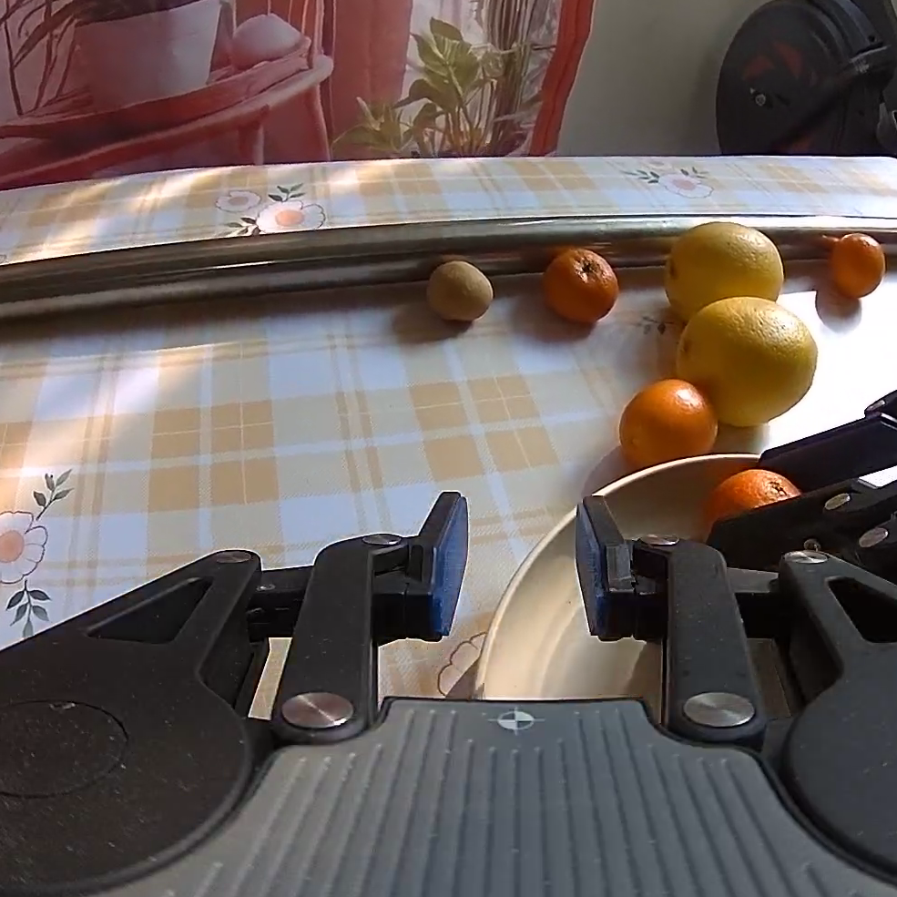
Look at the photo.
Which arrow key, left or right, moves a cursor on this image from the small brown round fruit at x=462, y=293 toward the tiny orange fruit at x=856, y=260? Right
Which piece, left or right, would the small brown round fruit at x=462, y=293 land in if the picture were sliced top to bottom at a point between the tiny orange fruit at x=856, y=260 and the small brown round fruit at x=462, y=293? Left
